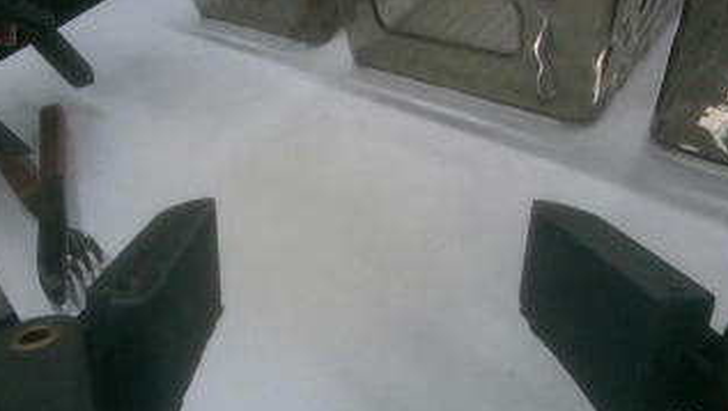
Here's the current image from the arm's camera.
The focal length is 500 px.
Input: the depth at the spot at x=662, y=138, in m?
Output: 0.220
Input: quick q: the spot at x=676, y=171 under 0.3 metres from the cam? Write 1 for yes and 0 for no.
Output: 1
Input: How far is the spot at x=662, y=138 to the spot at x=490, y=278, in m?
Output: 0.098
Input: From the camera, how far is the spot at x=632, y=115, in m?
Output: 0.239
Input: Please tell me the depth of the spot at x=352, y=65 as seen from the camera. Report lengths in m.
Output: 0.317
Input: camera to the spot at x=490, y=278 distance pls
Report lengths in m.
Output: 0.200
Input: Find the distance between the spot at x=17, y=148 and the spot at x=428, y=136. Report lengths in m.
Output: 0.249
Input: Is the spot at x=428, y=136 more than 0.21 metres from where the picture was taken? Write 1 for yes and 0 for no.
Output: 1
